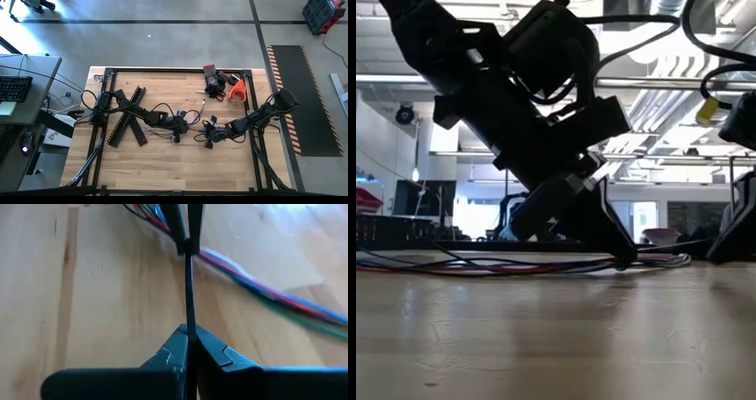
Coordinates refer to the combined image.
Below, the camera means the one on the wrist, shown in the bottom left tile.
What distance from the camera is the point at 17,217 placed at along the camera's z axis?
0.165 m

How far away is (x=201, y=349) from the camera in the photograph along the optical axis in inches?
3.08

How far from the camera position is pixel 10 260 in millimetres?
143

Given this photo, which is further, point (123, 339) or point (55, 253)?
point (55, 253)

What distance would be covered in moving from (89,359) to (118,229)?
0.120 m

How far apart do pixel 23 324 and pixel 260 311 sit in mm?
172

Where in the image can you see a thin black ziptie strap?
[189, 290]

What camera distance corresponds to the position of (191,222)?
0.414 ft

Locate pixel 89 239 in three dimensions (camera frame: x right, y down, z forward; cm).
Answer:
(-7.7, -5.7, 15.9)

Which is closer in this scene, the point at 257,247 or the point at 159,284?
the point at 159,284

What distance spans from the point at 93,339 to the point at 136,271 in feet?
0.205

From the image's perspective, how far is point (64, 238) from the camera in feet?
0.518

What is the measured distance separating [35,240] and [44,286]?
0.172 feet

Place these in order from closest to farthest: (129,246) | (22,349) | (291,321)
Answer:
1. (22,349)
2. (291,321)
3. (129,246)

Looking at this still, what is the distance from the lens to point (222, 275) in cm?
15.2

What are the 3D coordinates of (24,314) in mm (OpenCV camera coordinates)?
(-105, 8, 123)

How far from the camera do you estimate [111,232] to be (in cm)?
16.5

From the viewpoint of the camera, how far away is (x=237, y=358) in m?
0.065
